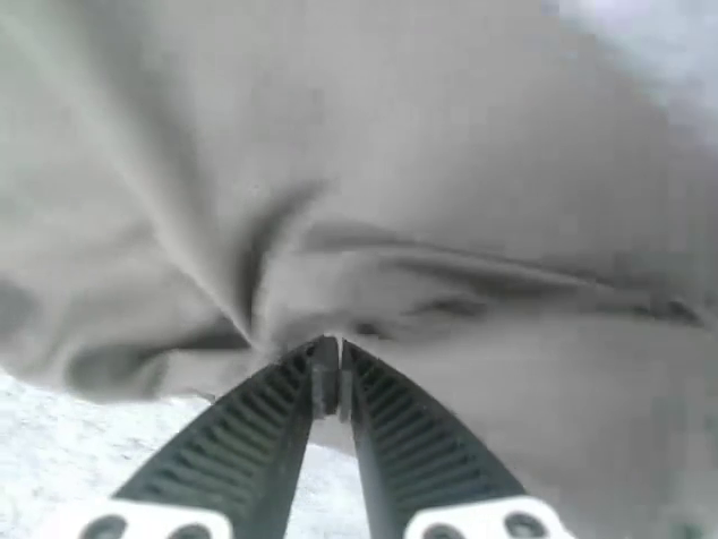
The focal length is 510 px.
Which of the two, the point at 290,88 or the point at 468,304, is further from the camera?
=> point at 468,304
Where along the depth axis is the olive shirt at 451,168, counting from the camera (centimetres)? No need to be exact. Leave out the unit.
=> 12
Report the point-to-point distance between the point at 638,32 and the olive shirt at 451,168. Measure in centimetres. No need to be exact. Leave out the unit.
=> 5
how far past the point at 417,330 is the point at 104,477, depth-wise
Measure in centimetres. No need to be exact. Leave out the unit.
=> 6
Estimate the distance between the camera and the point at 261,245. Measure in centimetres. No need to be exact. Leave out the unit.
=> 14
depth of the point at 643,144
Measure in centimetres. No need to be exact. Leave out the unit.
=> 11
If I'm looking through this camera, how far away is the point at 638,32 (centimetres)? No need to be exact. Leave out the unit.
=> 10
